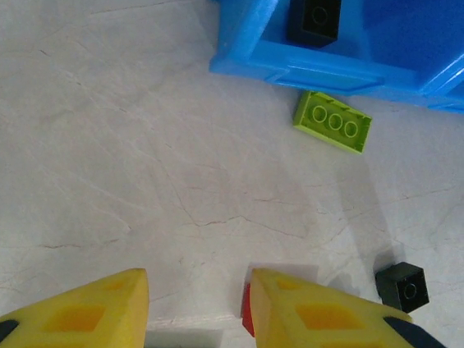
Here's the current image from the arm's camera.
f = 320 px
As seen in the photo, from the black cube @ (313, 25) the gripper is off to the left.
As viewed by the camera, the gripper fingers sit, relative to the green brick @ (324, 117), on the left.
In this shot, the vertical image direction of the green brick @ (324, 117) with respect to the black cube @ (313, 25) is down.
